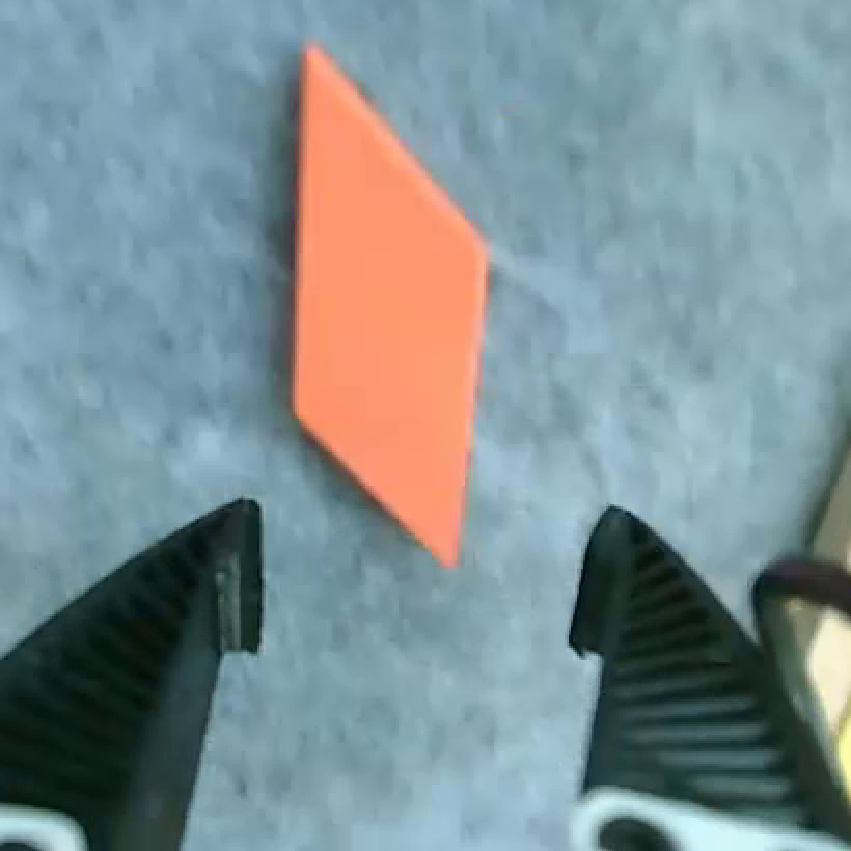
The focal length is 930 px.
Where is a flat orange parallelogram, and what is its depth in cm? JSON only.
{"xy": [387, 302], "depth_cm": 12.5}
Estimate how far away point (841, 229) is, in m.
0.131
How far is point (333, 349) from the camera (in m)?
0.128
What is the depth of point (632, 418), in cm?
13.8
